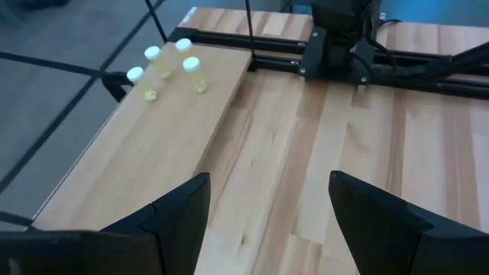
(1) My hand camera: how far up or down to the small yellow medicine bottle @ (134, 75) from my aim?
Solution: Up 1.9 cm.
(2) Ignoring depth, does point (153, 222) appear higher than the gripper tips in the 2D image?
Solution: No.
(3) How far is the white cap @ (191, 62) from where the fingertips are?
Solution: 32.5 cm.
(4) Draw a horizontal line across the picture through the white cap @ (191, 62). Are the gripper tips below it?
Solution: Yes.
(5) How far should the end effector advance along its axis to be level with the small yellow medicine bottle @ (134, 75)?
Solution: 30.6 cm.
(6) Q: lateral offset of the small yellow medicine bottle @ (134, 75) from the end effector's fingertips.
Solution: Left 19.0 cm.
